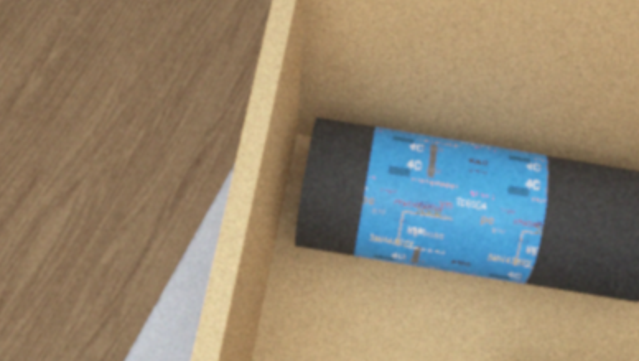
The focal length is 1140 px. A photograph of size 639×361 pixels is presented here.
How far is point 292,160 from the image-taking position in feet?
2.703

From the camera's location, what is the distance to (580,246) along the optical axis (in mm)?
718

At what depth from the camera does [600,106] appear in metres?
0.736

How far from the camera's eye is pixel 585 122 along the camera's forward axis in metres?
0.757

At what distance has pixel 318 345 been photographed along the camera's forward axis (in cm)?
76.0

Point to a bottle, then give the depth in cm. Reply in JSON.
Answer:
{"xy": [509, 215], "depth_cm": 71.8}
